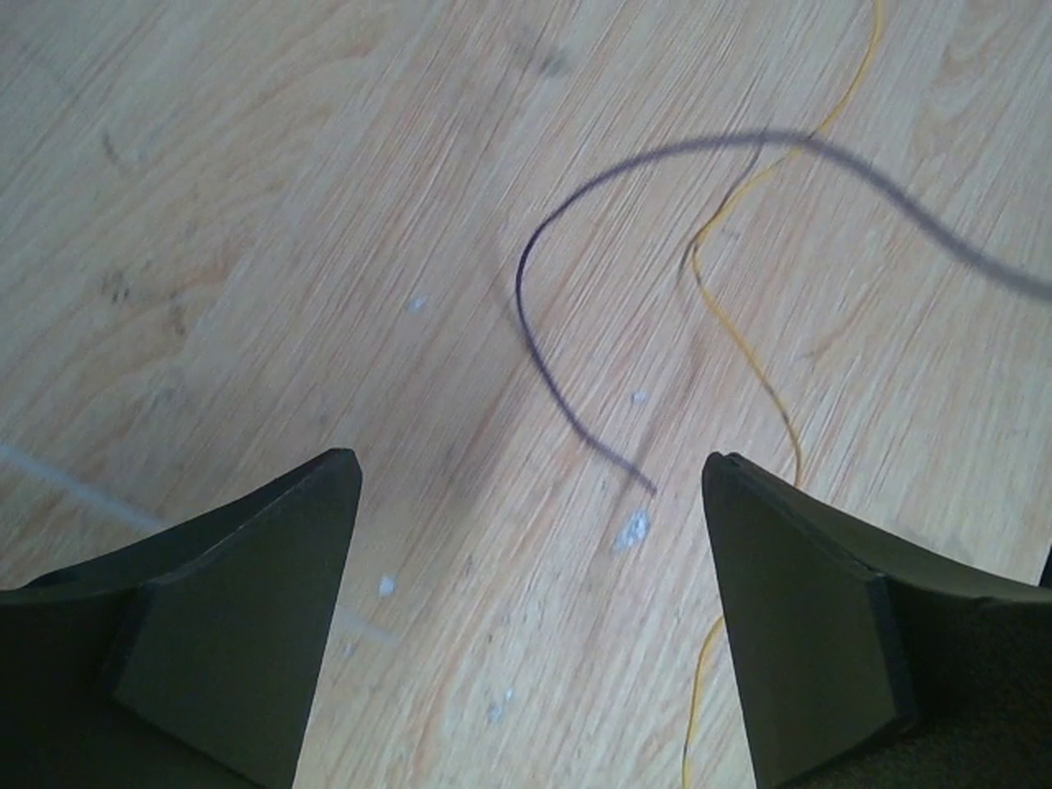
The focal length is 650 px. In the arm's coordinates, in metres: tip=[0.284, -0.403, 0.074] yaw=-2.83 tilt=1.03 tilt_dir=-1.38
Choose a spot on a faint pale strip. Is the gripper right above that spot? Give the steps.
Faint pale strip: at (79, 489)
Going straight down, the gripper lands at: (468, 477)
Offset right in the image: about -0.116 m
Offset up in the image: about -0.005 m
Image right, in the arm's axes = (cos(yaw), sin(yaw)) = (cos(-2.83), sin(-2.83)) = (-0.952, -0.307)
Image up, in the arm's axes = (-sin(yaw), cos(yaw)) = (0.307, -0.952)
Move = offset right * image right + offset up * image up = -0.116 * (-0.952, -0.307) + (-0.005) * (0.307, -0.952) = (0.109, 0.040) m
Goal = tip + move = (0.284, -0.403) + (0.109, 0.040) = (0.393, -0.363) m
Distance to move = sqrt(0.109^2 + 0.040^2) = 0.116 m
Lined up (within 0.02 m)? 0.116 >= 0.02, so no
